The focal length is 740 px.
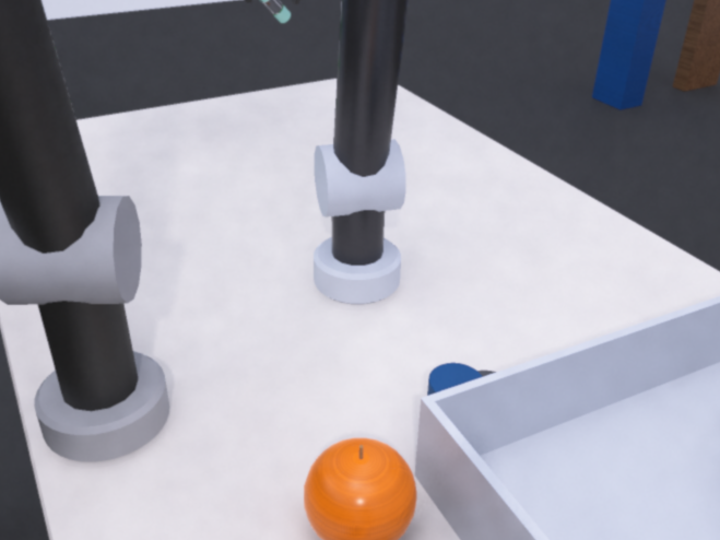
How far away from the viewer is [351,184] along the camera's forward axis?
648mm

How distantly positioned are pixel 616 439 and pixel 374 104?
322 millimetres

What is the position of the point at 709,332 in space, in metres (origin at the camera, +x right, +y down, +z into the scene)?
(0.288, 0.052, 0.610)

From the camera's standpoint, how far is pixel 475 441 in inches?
21.12

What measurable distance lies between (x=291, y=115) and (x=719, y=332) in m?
0.71

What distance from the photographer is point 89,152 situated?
39.17 inches

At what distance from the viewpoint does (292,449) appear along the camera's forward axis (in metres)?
0.55

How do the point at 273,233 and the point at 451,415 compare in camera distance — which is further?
the point at 273,233

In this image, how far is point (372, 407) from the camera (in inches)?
23.37

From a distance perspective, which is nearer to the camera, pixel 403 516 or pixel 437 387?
pixel 403 516

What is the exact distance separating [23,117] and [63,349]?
0.18 metres

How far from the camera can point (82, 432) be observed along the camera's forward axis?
521 millimetres

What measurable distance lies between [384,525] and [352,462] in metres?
0.04

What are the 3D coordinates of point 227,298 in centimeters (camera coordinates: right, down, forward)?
(-12.8, 2.8, 71.6)

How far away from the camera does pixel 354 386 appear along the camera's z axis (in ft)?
2.01

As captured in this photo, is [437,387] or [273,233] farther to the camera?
[273,233]

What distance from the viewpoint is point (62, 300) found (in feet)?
1.58
